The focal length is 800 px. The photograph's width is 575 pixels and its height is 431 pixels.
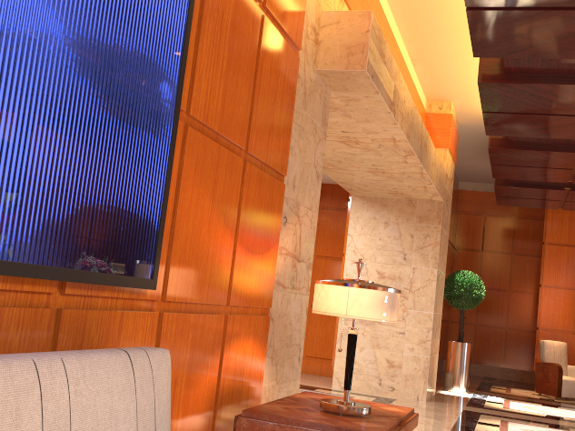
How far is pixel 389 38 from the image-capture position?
8.14 metres

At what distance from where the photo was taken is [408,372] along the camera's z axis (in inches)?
439

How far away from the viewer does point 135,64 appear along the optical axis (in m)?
2.81

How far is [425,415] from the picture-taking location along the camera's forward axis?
9521 millimetres

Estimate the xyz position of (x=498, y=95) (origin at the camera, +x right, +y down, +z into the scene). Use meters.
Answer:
(1.99, -1.14, 7.66)

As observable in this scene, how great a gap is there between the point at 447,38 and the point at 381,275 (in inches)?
149

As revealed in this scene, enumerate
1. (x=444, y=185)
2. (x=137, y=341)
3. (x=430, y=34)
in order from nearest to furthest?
1. (x=137, y=341)
2. (x=430, y=34)
3. (x=444, y=185)

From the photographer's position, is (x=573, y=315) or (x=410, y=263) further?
(x=573, y=315)

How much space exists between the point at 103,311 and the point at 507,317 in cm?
1575

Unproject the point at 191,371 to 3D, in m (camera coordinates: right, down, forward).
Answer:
(-0.44, 0.71, 3.70)

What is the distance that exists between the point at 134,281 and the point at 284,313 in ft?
8.04

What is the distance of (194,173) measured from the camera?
139 inches

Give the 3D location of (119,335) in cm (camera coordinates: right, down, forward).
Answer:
(-63, 45, 299)

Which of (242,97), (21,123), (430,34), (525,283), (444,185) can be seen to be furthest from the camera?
(525,283)

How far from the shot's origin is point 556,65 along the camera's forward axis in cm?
693

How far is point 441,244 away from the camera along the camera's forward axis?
11.6 metres

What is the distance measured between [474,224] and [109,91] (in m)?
16.0

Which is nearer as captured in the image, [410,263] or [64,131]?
[64,131]

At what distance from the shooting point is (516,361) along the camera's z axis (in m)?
17.4

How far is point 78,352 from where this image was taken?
2290 millimetres

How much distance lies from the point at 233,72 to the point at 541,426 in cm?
755

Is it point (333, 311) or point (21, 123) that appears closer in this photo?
point (21, 123)

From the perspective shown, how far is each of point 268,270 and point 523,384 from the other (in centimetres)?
1335
